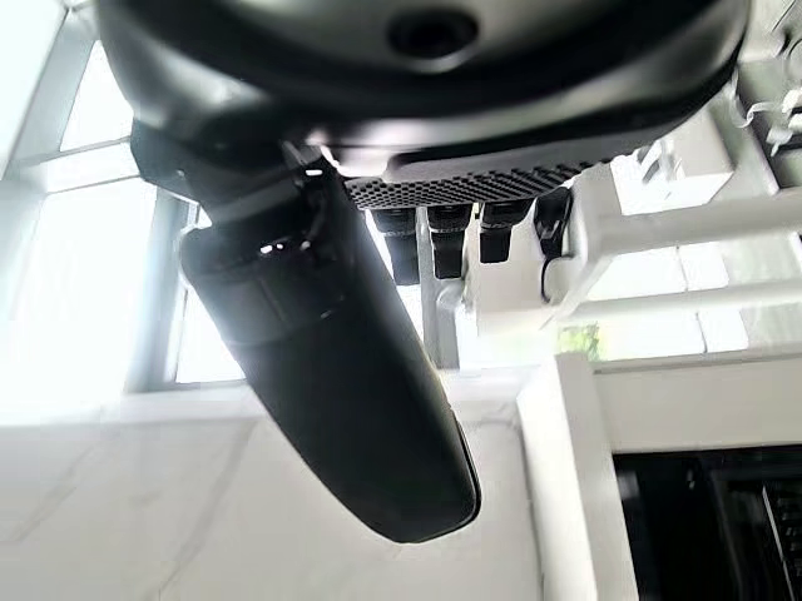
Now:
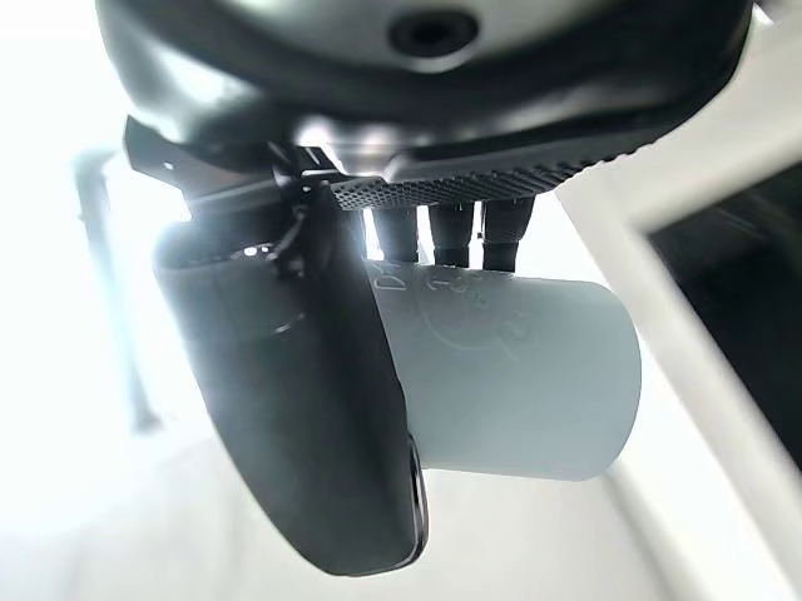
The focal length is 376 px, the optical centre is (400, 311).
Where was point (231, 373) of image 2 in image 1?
moved
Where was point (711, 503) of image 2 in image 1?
out of view
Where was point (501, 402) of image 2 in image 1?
out of view
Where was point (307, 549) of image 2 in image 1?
on the gripper
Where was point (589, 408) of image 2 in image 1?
out of view
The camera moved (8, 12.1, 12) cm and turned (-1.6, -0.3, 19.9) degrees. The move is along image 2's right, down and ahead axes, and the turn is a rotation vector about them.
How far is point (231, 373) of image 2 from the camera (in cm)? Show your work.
Match in image 1: it moved, so can't triangulate
Depth by eye ≈ 6.5 cm
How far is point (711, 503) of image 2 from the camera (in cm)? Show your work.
Match in image 1: out of view, so can't triangulate
Depth by eye ≈ 30.5 cm
